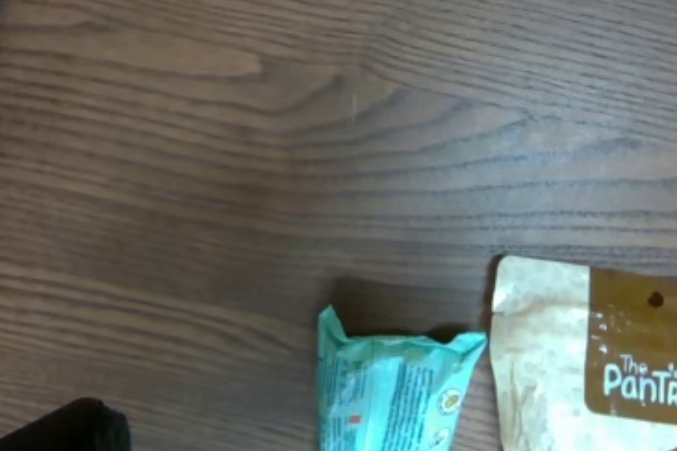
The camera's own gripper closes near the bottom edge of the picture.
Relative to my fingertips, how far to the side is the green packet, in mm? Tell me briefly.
Estimate: 7 mm to the left.
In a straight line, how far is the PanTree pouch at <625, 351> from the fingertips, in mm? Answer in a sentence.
The fingertips are 207 mm from the PanTree pouch at <625, 351>.
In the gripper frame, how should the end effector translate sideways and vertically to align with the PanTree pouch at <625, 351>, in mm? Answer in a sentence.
In gripper coordinates, pointing the fingers straight at the PanTree pouch at <625, 351> calls for a shift of 100 mm to the right and 102 mm down.
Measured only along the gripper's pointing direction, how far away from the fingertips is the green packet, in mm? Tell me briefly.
139 mm from the fingertips.
